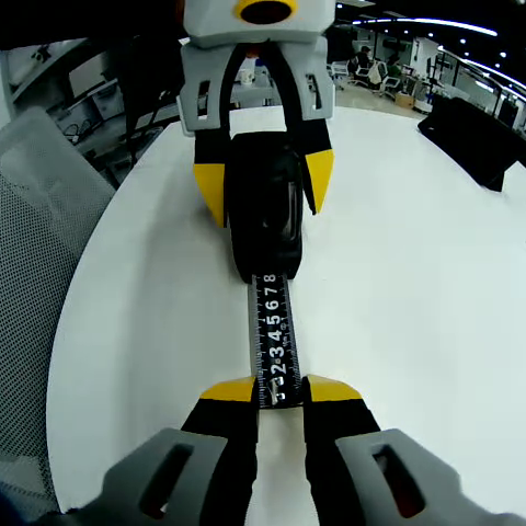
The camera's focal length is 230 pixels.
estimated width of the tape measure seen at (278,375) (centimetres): 2
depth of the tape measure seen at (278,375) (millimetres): 116
